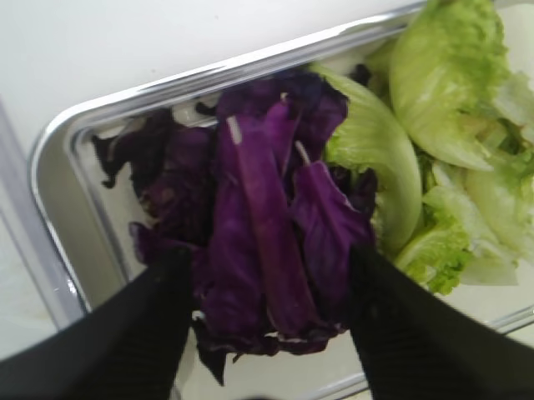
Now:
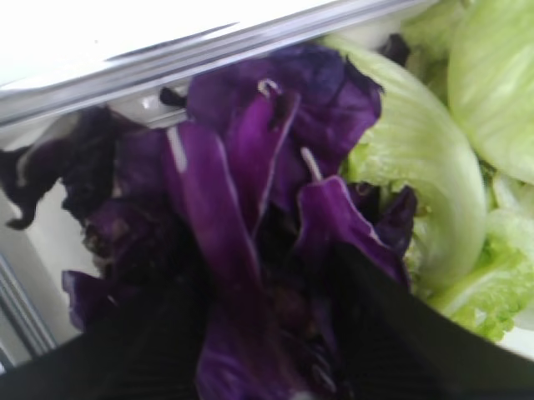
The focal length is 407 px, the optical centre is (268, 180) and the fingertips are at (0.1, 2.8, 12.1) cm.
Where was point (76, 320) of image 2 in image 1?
[139, 255]
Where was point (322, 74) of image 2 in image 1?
[307, 89]
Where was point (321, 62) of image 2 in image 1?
[307, 82]
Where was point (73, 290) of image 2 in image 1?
[137, 234]
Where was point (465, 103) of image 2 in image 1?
[401, 107]
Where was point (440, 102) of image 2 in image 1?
[388, 108]
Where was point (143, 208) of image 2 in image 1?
[184, 179]
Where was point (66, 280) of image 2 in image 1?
[132, 228]
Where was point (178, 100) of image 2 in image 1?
[208, 110]
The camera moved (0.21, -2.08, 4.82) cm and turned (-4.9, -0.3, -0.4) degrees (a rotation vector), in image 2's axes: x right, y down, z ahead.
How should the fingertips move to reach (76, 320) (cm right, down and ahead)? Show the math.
In image 1: (139, 255)
Lens distortion: small
With the camera's turn undone = (139, 255) rotated by (4.9, 0.3, 0.4) degrees = (142, 219)
Disparity in y = 219 − 320 = -101 px
Pixels from centre = 219 − 180 = 39 px
Depth = (focal length × move down − pixels from centre × move ahead) / disparity = (407 × (-2.08) − 39 × 4.82) / (-101) = (-846.56 − 187.98) / (-101) = -1034.54 / (-101) = 10.2 cm
Right of the camera = (x − centre x) × depth / focal length = (76 − 268) × 10.2 / 407 = -4.8 cm
Down from the camera = (y − centre y) × depth / focal length = (320 − 180) × 10.2 / 407 = 3.5 cm
From the fingertips = (right, down, depth) − fingertips = (-4.8, 3.5, 10.2) − (0.1, 2.8, 12.1) = (-4.9, 0.7, -1.9) cm
If I closed now, would that point be between the fingertips? maybe
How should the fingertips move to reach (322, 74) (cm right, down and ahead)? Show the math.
In image 1: (307, 89)
Lens distortion: small
With the camera's turn undone = (307, 89) rotated by (4.9, 0.3, 0.4) degrees = (311, 52)
Disparity in y = 52 − 74 = -22 px
Pixels from centre = 52 − 180 = -128 px
Depth = (focal length × move down − pixels from centre × move ahead) / disparity = (407 × (-2.08) − (-128) × 4.82) / (-22) = (-846.56 − (-616.96)) / (-22) = -229.6 / (-22) = 10.4 cm
Right of the camera = (x − centre x) × depth / focal length = (322 − 268) × 10.4 / 407 = 1.4 cm
Down from the camera = (y − centre y) × depth / focal length = (74 − 180) × 10.4 / 407 = -2.7 cm
From the fingertips = (right, down, depth) − fingertips = (1.4, -2.7, 10.4) − (0.1, 2.8, 12.1) = (1.3, -5.5, -1.7) cm
If I closed now, would that point be between the fingertips? no
